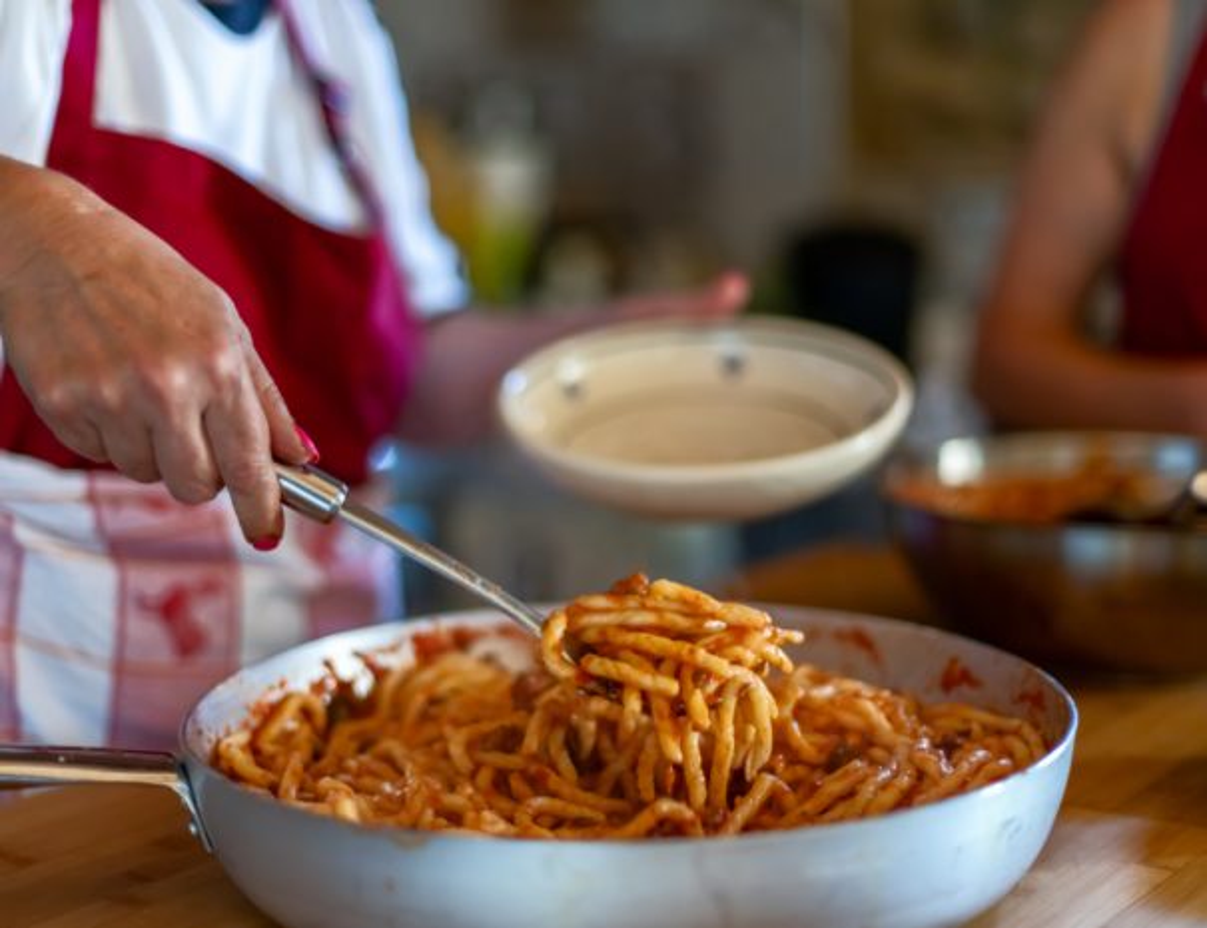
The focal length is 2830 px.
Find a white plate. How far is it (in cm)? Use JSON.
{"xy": [707, 416], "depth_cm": 150.9}
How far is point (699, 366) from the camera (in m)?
1.519
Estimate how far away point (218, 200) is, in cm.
139.2
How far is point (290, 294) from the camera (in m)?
1.446
